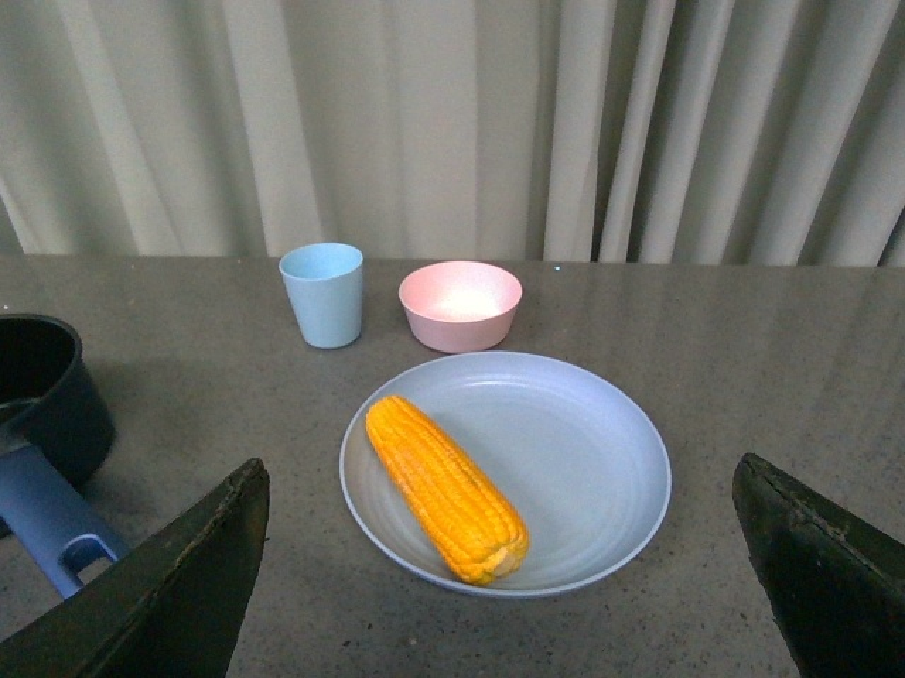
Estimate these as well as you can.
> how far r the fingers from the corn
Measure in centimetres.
23.3 centimetres
